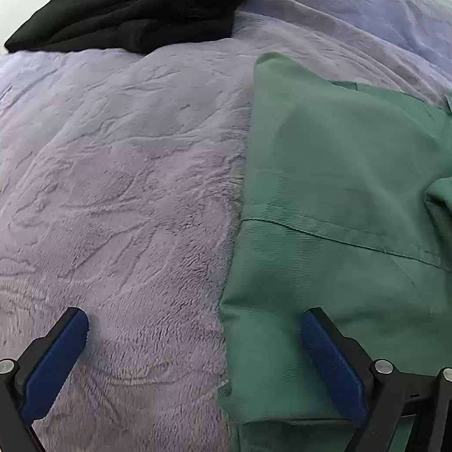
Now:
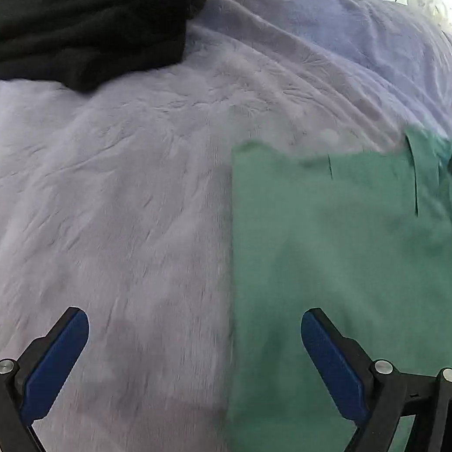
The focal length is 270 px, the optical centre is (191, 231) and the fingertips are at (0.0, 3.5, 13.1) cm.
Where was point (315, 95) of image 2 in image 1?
[350, 55]
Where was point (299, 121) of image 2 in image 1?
[330, 67]
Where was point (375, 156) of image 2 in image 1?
[409, 98]
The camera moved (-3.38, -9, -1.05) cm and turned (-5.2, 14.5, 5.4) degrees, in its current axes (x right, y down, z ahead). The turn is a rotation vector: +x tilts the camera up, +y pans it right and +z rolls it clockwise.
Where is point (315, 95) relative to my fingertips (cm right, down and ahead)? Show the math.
In image 1: (350, 55)
Lens distortion: too large to triangulate
Depth ≈ 25.5 cm
Right of the camera ≈ 14.2 cm
Down from the camera ≈ -15.6 cm
From the fingertips = (right, down, depth) - fingertips = (14.2, -15.6, 25.5) - (0.0, 3.5, 13.1) = (14.2, -19.1, 12.4) cm
Between the fingers? no
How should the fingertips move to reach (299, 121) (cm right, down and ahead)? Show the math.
In image 1: (330, 67)
Lens distortion: too large to triangulate
Depth ≈ 23.1 cm
Right of the camera ≈ 10.5 cm
Down from the camera ≈ -10.7 cm
From the fingertips = (right, down, depth) - fingertips = (10.5, -10.7, 23.1) - (0.0, 3.5, 13.1) = (10.5, -14.2, 10.0) cm
Between the fingers? no
